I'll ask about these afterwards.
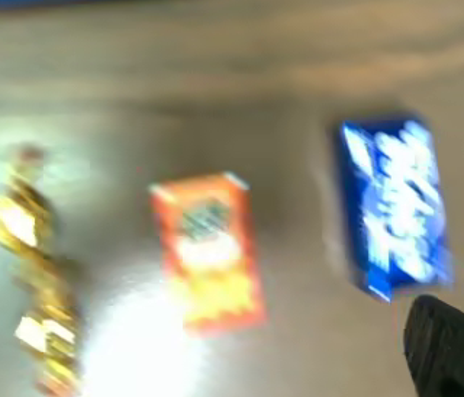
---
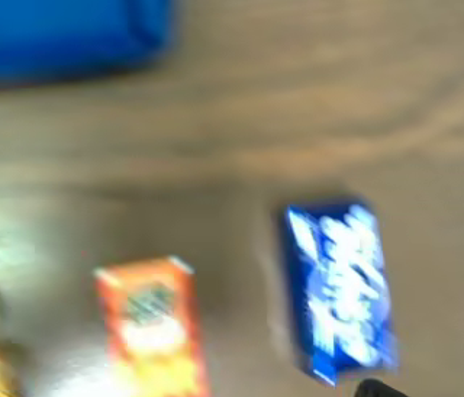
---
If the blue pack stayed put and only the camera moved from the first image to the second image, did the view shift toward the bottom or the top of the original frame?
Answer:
The top
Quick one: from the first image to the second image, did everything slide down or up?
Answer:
Down
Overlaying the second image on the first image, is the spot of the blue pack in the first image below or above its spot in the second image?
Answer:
Above
